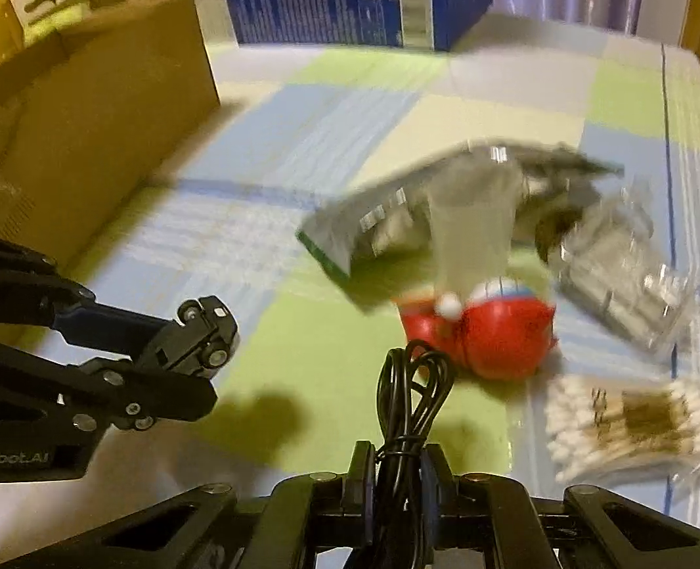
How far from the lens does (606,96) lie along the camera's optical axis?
0.397 m

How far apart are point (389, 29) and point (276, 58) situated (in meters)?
0.134

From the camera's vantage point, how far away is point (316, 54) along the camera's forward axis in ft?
1.689

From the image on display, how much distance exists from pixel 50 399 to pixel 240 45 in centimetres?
58.1

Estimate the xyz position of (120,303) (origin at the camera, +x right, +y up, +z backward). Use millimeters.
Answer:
(-149, -9, -294)

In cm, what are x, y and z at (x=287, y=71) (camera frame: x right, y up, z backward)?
(-7.0, 22.9, -49.3)

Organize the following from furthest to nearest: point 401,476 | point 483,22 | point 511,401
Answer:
point 483,22 > point 511,401 > point 401,476

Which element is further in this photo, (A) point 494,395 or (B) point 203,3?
(B) point 203,3

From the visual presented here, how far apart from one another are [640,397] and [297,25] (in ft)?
1.733

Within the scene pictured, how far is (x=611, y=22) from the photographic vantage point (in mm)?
1108

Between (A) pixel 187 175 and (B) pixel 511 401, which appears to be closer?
(B) pixel 511 401

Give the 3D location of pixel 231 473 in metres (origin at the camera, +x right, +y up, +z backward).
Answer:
(-0.055, -0.084, -0.208)

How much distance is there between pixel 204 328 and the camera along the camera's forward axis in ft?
0.614

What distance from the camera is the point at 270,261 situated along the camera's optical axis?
0.976ft

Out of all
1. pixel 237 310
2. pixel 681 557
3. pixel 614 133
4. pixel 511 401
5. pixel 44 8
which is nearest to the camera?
pixel 681 557

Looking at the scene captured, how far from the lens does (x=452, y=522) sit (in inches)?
3.37

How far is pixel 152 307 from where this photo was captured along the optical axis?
28.7 centimetres

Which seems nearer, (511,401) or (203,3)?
(511,401)

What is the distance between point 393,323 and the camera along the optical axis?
0.834 ft

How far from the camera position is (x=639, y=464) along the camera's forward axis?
176 mm

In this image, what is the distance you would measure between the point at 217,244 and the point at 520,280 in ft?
0.630

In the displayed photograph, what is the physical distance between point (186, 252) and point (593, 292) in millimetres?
250

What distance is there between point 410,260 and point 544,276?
0.078m
